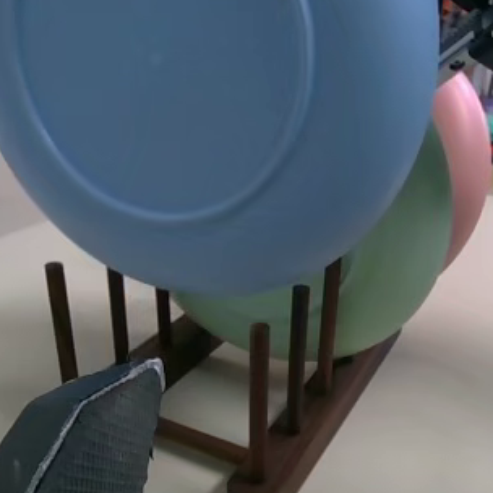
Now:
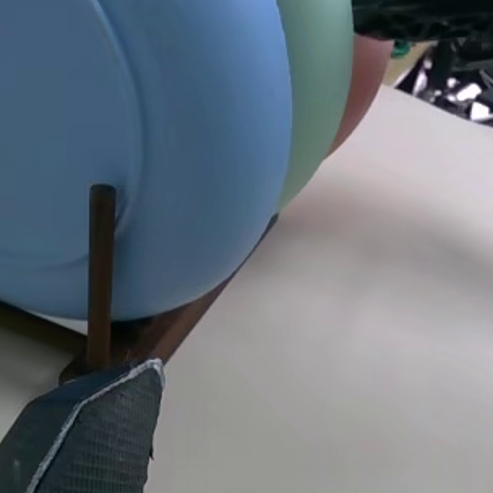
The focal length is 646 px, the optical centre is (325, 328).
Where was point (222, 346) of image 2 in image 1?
[360, 454]
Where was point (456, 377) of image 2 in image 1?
out of view
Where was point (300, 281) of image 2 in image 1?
[425, 389]
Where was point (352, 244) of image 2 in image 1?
[471, 350]
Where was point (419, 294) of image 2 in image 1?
out of view
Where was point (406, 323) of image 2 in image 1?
out of view
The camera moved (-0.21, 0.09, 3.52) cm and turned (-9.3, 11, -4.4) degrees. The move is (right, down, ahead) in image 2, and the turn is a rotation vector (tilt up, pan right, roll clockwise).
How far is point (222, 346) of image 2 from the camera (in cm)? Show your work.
In image 1: (360, 454)
Lens distortion: small
Without the rotation = (360, 454) rotated by (9.3, -11, 4.4) degrees = (230, 346)
Shift in x = 230 - 222 = 8 px, too small to triangulate
Depth by eye: about 29.0 cm
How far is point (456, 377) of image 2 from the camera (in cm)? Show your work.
In image 1: out of view, so can't triangulate
Depth by eye: about 31.8 cm
